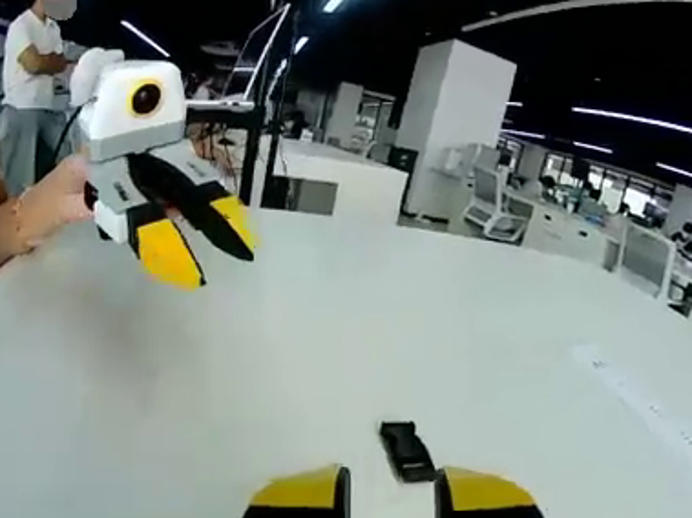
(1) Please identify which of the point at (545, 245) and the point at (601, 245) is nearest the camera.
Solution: point at (601, 245)
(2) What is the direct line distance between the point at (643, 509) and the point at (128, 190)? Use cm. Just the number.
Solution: 38.3
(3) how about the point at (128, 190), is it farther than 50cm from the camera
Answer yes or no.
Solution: no
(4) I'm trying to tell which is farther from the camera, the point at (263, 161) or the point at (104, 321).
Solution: point at (263, 161)
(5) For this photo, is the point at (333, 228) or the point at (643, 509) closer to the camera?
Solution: point at (643, 509)
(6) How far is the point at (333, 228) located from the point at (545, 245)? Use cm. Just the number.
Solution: 254.9
